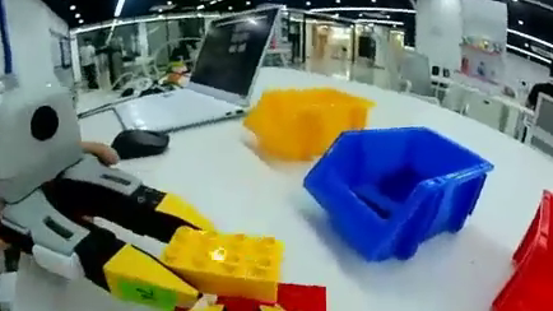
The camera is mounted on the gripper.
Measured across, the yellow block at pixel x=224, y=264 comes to 1.2 inches.
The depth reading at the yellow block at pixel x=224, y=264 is 5.0 inches.
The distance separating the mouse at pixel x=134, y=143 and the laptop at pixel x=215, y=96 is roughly 12.4 inches.
